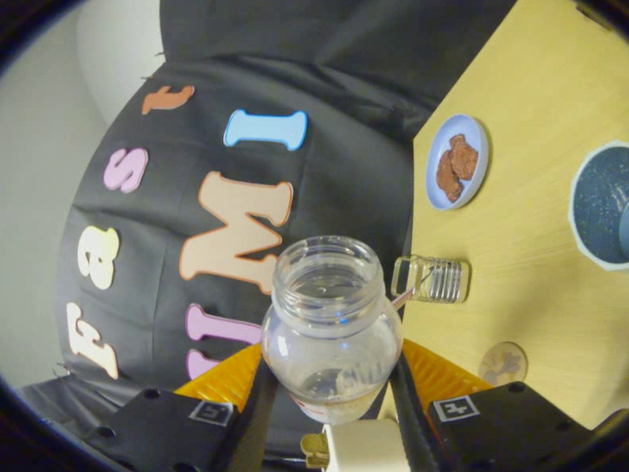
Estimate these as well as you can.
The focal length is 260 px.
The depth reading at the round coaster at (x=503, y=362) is 20.5 centimeters.
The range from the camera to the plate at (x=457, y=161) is 39.4 centimeters.
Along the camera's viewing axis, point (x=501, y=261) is 26.8 centimeters out.
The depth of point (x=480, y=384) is 7.3 centimeters.
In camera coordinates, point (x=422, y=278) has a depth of 33.8 centimeters.
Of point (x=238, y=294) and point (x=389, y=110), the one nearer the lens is point (x=238, y=294).
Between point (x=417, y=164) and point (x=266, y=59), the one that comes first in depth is point (x=417, y=164).
